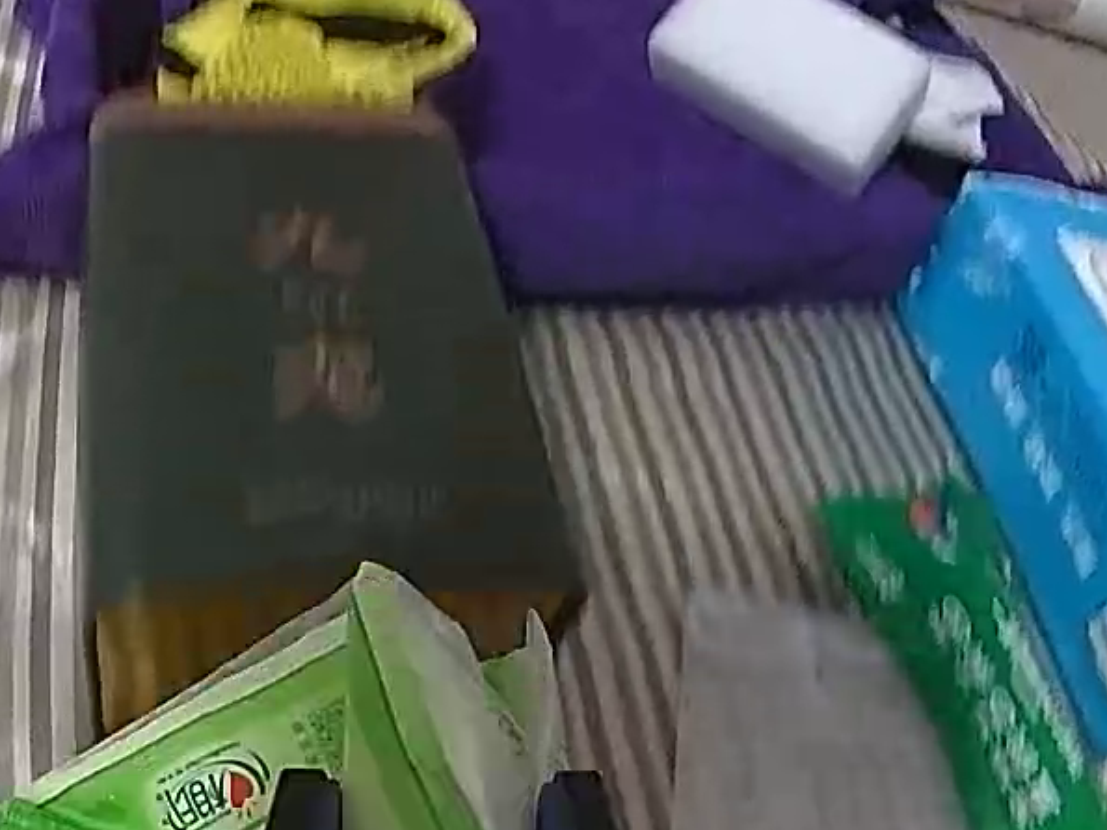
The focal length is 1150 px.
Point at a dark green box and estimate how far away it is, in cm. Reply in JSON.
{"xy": [304, 378], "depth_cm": 18.6}
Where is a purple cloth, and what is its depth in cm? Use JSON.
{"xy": [603, 62], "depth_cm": 36.6}
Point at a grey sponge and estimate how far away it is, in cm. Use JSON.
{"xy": [826, 825], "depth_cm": 23.3}
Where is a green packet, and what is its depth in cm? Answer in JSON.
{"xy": [994, 732], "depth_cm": 24.5}
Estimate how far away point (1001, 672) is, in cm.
25.3
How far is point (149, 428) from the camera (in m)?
0.18
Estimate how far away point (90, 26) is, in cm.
26.9
